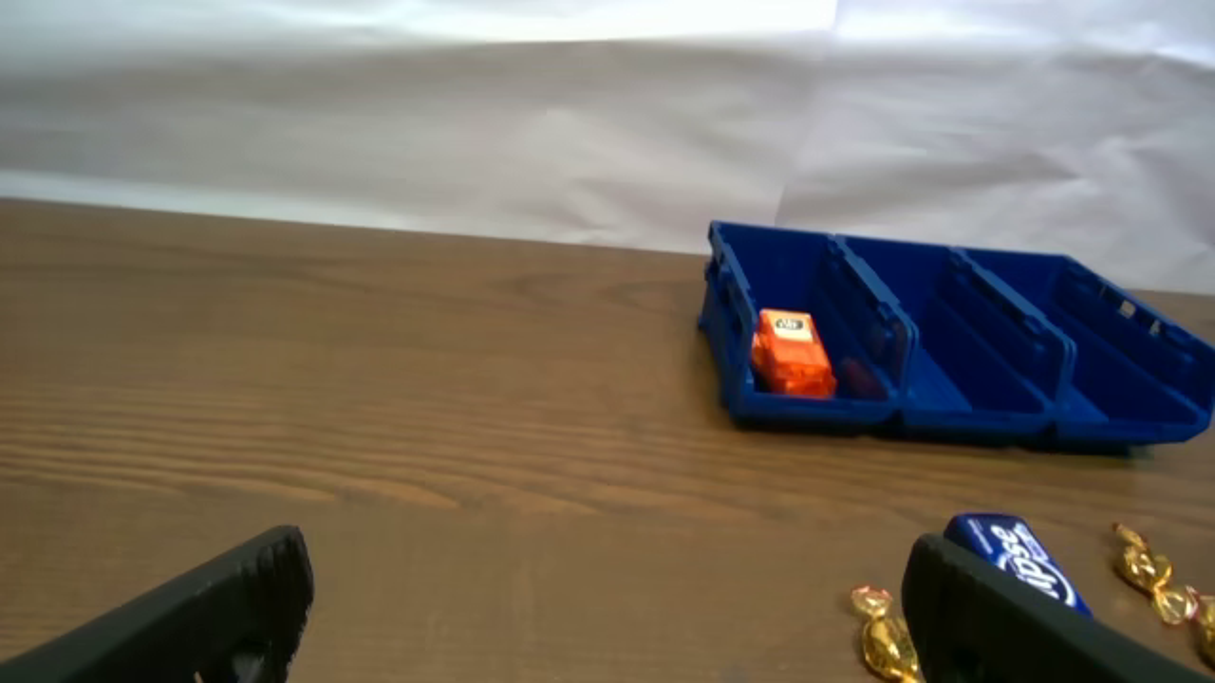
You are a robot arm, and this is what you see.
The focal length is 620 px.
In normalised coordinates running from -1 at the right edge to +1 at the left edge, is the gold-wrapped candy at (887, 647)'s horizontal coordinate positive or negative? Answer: negative
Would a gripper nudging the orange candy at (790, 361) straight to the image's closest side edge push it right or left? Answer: right
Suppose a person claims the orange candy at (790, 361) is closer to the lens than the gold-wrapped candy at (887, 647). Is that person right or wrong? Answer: wrong
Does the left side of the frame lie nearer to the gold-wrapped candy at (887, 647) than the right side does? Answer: no
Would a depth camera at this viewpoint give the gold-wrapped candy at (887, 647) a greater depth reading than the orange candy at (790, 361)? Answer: no
